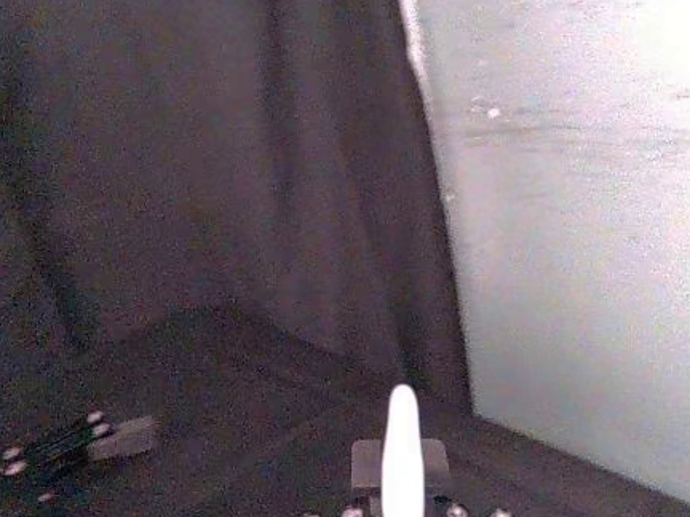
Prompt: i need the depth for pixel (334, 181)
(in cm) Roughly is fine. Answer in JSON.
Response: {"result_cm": 82}

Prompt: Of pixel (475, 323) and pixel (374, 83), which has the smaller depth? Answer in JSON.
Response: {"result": "pixel (374, 83)"}

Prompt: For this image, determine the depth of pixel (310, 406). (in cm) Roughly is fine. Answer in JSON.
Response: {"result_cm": 56}

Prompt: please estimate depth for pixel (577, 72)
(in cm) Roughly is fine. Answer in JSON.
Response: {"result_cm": 65}

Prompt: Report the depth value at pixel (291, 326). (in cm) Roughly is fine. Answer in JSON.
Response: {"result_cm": 86}

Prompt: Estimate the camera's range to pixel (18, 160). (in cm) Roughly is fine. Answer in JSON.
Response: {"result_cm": 67}

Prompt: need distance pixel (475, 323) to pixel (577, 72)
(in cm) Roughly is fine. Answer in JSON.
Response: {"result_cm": 38}

